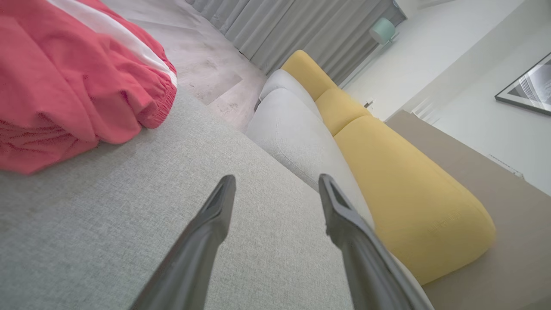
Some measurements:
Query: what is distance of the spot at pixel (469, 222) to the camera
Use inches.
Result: 27.2
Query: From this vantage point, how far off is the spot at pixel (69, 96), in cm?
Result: 12.0
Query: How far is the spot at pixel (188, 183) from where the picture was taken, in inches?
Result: 8.9
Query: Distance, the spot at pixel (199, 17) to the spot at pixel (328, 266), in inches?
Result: 136.9
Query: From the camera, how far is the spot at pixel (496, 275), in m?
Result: 0.717
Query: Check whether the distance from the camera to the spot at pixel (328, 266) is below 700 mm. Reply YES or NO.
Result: YES.
